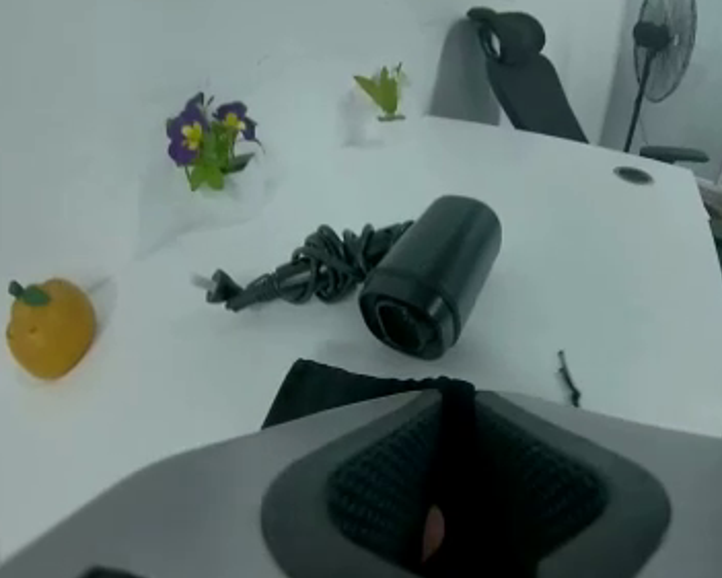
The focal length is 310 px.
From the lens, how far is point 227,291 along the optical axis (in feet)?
0.873

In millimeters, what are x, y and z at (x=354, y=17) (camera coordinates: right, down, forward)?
(-42, -463, 429)

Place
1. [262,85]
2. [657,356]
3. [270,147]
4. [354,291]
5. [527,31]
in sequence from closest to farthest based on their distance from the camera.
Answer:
[657,356] → [354,291] → [262,85] → [270,147] → [527,31]

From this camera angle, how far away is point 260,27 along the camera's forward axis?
0.353 metres

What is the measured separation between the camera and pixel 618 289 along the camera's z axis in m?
0.213

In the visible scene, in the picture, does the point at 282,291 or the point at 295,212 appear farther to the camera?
the point at 295,212

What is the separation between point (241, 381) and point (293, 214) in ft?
0.748

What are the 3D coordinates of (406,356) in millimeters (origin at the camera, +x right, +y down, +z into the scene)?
(32, 50, 228)

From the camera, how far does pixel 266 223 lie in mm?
402

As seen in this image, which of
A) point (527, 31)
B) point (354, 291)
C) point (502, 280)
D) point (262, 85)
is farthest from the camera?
point (527, 31)

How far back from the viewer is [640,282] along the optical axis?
20.9 centimetres

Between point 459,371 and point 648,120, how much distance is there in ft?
8.637

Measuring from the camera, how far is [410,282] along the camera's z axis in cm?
18.3

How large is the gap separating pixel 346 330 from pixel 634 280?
10.39 inches

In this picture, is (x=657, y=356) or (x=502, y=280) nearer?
(x=657, y=356)

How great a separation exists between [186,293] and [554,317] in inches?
14.07

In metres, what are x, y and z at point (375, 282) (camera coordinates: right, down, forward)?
(0.009, -0.004, 0.194)

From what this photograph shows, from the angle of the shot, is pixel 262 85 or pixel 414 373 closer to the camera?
pixel 414 373

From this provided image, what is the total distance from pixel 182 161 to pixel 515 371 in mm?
376

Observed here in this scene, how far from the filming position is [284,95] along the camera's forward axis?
0.433 meters

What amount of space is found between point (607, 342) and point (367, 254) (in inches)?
7.89

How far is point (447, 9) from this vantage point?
54.8 cm

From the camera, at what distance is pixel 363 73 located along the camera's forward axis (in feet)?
1.650
